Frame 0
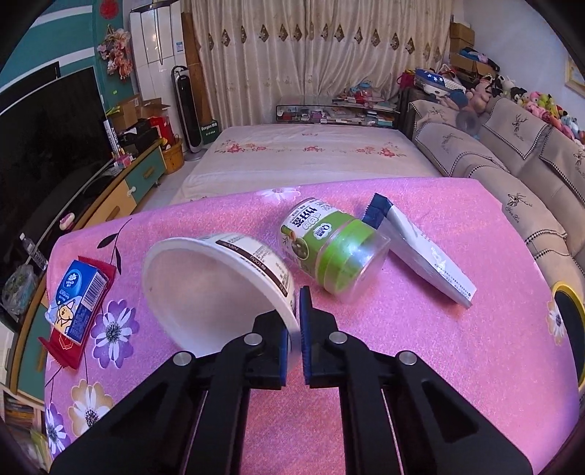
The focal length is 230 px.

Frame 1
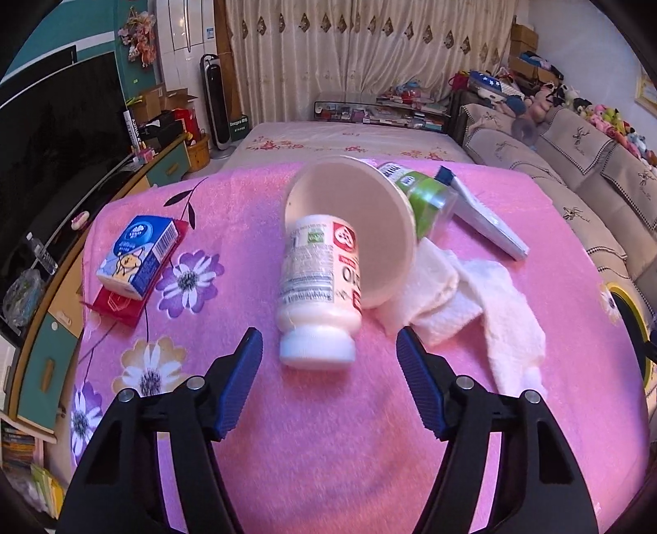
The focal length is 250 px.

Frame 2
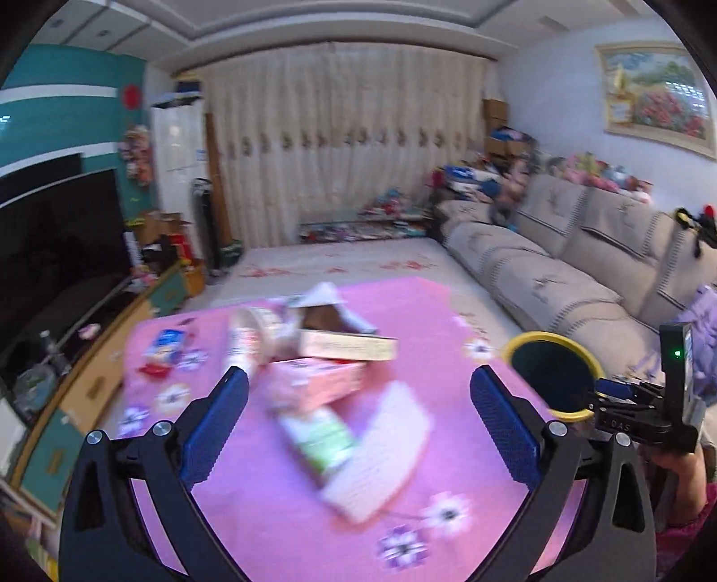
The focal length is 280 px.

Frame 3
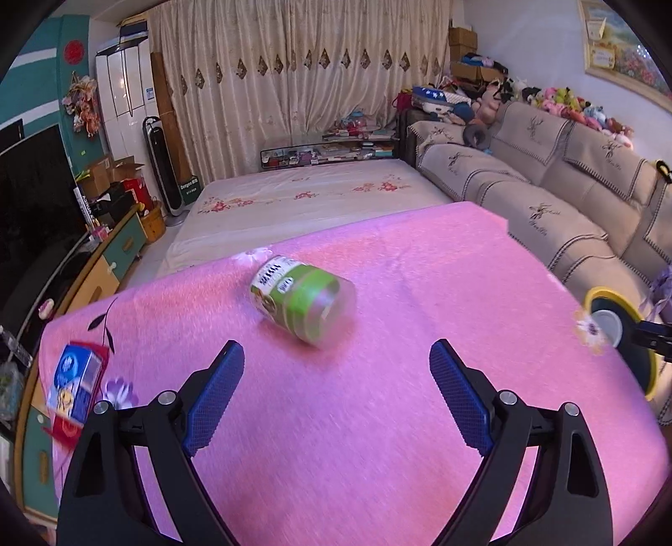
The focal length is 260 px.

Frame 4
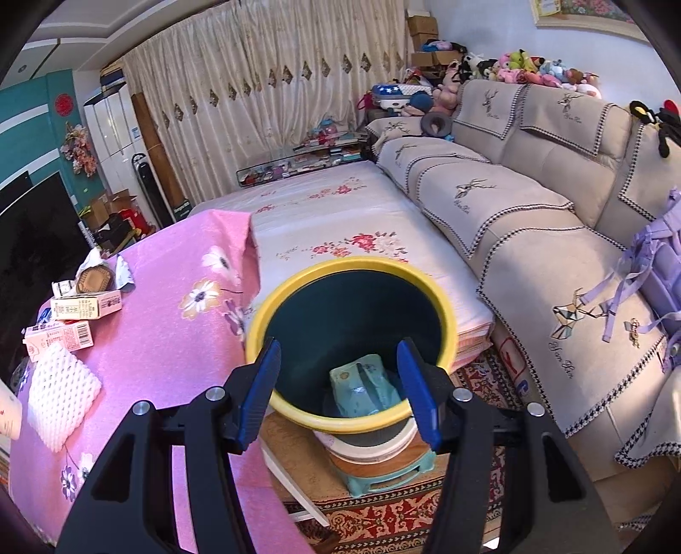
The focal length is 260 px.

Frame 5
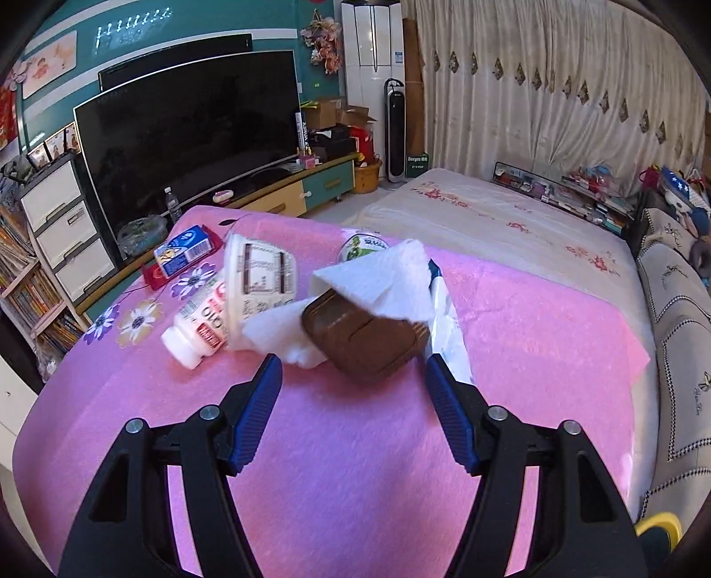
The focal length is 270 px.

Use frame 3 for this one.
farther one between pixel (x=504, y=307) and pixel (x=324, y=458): pixel (x=504, y=307)
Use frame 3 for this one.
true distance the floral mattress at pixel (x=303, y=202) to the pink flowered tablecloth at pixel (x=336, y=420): 150.7 cm
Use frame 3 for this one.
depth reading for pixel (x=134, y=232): 139.4 cm
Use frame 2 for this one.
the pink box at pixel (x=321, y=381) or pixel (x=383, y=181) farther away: pixel (x=383, y=181)
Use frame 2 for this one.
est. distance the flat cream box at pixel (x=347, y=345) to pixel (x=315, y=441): 13.4 cm
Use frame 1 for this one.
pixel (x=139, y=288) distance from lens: 15.5 cm
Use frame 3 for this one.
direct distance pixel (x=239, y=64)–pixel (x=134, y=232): 173.7 cm
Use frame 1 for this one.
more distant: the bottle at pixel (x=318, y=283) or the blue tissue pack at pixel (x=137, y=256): the blue tissue pack
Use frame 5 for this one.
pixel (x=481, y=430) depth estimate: 6.8 cm
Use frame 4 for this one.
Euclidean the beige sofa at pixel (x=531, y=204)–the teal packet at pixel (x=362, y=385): 87.3 cm
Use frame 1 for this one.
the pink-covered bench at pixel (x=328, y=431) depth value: 11.6 cm
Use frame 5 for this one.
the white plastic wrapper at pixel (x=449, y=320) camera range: 19.1 cm
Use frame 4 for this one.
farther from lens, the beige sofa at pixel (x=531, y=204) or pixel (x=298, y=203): pixel (x=298, y=203)
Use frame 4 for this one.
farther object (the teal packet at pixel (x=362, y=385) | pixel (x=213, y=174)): pixel (x=213, y=174)
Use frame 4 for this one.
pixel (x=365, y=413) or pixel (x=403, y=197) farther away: pixel (x=403, y=197)
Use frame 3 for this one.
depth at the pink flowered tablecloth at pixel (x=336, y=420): 14.9 cm
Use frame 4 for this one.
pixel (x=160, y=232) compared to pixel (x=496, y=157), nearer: pixel (x=160, y=232)
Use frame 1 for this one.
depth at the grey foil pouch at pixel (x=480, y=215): 20.1 cm
